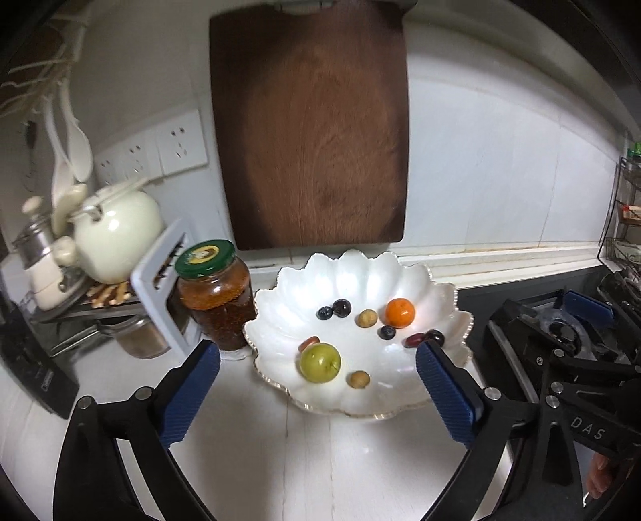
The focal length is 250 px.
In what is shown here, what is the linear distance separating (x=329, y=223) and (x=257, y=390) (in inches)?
10.02

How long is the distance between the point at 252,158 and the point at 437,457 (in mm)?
433

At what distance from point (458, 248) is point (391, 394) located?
32.0 cm

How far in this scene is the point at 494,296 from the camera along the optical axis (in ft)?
1.23

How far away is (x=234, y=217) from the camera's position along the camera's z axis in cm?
35.3

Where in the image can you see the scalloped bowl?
[401,277]

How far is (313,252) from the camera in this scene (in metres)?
0.42

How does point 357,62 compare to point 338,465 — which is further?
point 357,62

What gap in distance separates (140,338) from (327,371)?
11.04 inches

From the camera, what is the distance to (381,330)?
330 millimetres

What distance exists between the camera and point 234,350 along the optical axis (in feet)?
1.09

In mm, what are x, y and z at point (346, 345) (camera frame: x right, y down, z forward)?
(40, 101, 327)

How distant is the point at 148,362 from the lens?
0.32m

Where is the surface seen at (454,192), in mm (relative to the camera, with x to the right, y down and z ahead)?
(236, -138, 363)

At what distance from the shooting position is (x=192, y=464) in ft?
0.63

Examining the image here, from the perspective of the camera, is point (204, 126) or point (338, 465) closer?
point (338, 465)

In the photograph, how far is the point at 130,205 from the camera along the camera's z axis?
25.2 centimetres

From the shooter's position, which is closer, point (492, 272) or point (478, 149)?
point (478, 149)
